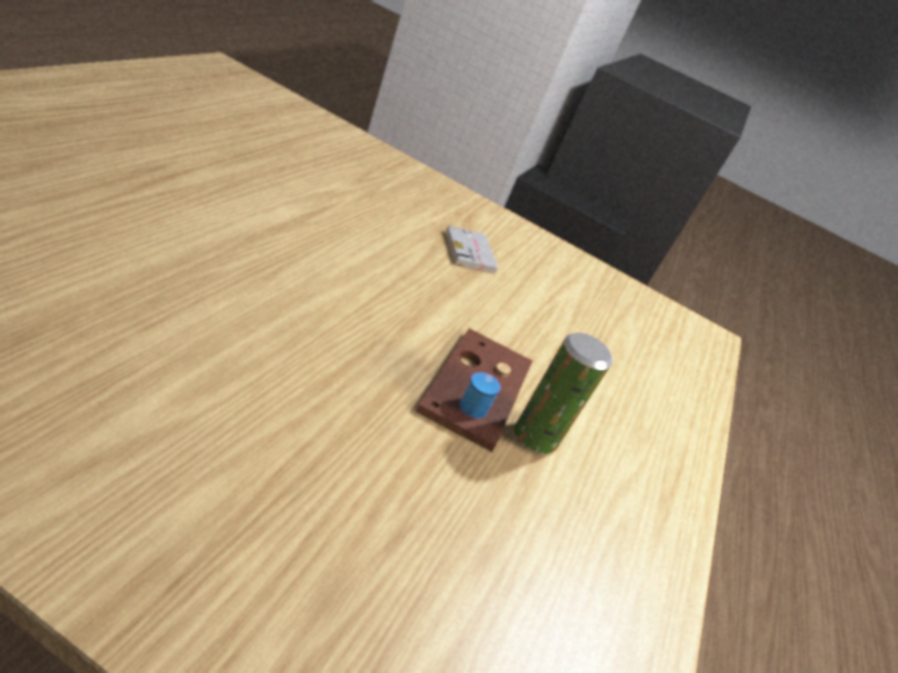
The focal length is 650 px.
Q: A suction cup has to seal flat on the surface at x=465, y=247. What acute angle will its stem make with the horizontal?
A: 90 degrees
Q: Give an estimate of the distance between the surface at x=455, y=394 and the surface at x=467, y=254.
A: 0.32 m
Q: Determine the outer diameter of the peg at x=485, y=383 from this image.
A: 0.03 m
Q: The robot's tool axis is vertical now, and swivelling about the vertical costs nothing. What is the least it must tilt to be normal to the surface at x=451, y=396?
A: 0 degrees
